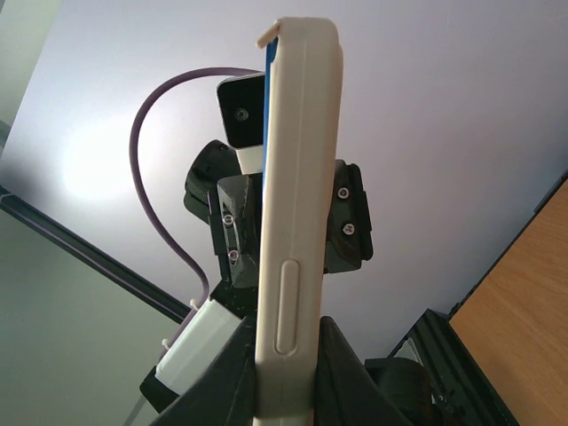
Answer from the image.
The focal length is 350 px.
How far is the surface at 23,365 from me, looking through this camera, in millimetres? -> I'd estimate 900 millimetres.
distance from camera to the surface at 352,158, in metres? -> Looks like 0.642 metres.
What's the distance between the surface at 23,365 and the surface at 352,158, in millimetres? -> Somewhere around 986 millimetres.
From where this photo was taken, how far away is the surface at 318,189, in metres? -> Roughly 0.066 metres.
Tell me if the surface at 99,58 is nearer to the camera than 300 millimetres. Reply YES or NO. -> NO
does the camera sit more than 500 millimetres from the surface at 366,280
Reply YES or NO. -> YES
